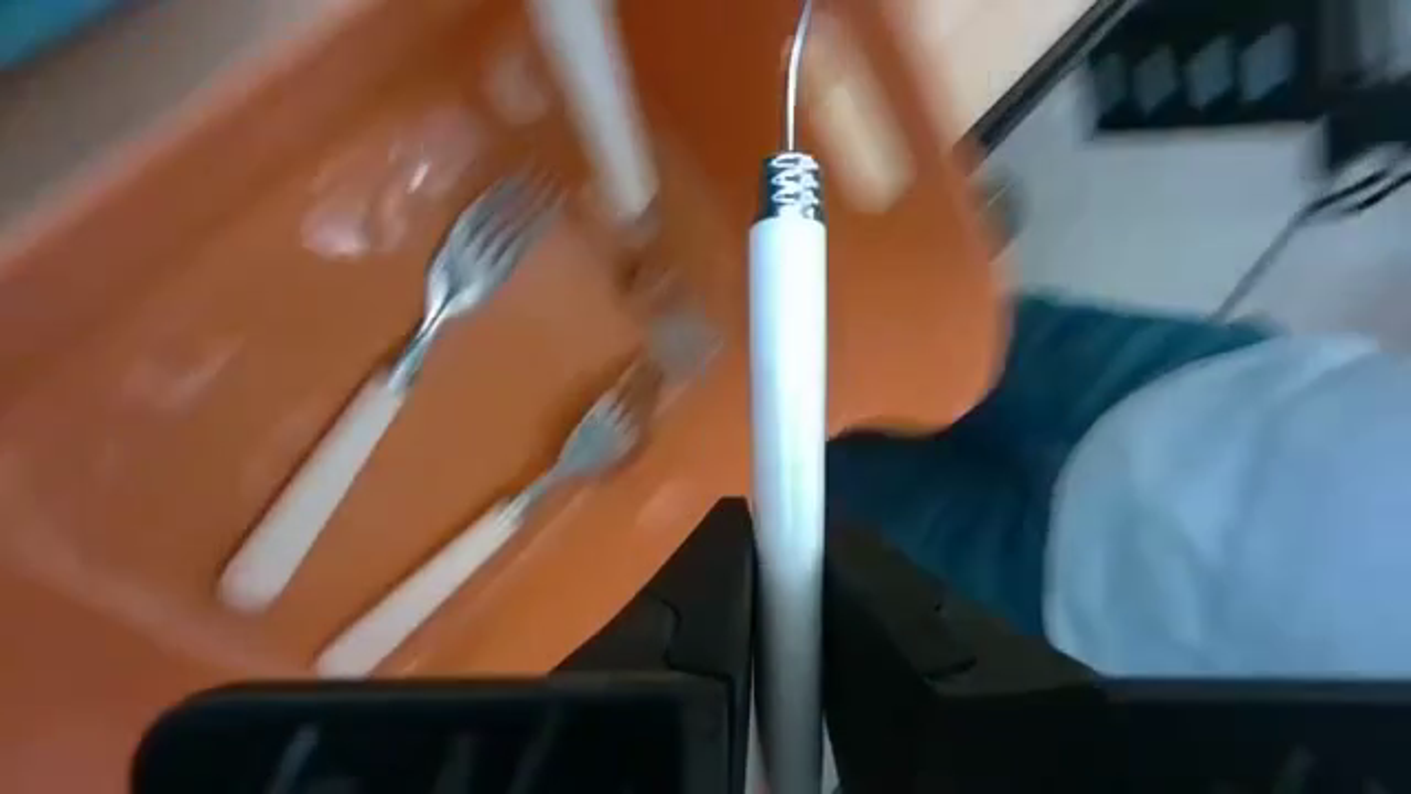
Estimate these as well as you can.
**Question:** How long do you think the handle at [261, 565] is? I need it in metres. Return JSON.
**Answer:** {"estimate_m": 0.092}

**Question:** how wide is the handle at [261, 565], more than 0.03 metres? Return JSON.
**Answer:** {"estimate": false}

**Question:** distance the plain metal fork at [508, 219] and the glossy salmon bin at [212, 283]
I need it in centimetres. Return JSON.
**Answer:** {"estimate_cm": 9.4}

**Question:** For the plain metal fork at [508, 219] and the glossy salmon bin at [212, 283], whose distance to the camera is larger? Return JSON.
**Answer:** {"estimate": "plain metal fork"}

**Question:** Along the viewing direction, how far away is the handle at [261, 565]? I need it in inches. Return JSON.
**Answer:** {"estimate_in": 9.6}

